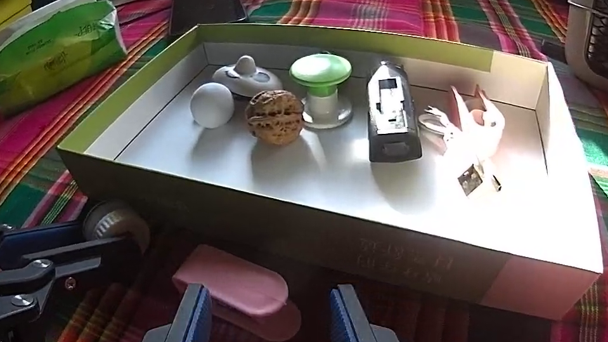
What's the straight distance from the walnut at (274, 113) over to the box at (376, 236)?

Approx. 93 mm.

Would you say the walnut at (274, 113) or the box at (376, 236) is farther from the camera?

The walnut.

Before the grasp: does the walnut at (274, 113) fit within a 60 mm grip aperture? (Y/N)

Y.

